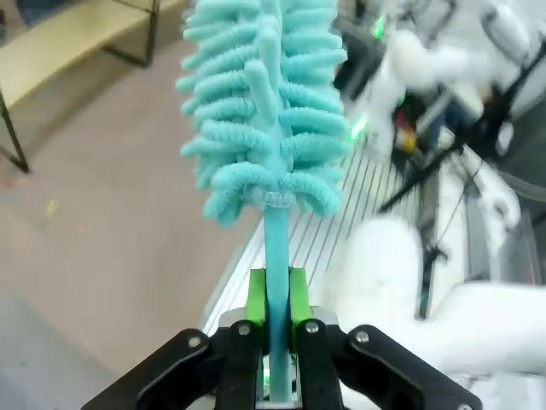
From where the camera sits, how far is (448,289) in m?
0.77

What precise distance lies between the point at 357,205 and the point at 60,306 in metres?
0.82

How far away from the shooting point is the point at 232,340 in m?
0.10

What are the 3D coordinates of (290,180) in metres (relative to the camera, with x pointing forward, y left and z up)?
(0.116, -0.006, 0.011)

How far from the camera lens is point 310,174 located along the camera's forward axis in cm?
11.8

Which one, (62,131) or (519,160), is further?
(519,160)

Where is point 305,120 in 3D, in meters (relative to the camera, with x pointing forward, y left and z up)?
(0.112, -0.012, 0.033)

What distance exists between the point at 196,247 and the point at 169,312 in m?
0.13

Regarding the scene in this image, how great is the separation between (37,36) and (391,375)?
745 mm

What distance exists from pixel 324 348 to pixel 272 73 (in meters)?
0.10

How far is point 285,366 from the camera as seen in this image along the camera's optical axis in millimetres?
132

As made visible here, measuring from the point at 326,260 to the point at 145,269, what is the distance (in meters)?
0.47

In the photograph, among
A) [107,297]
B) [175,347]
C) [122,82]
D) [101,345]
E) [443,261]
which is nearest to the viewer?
[175,347]

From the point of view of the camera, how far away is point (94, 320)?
408mm

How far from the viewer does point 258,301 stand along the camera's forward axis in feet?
0.42

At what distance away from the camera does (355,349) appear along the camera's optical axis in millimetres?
97

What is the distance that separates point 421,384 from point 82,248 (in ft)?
1.72

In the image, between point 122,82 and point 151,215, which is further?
point 122,82

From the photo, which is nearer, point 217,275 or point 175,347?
point 175,347

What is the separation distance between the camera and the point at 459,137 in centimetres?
59.3

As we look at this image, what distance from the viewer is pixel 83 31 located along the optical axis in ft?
1.55

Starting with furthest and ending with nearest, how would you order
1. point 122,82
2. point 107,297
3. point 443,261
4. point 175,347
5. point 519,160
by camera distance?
point 519,160 → point 443,261 → point 122,82 → point 107,297 → point 175,347

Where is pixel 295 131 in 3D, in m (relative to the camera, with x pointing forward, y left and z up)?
(0.117, -0.008, 0.030)
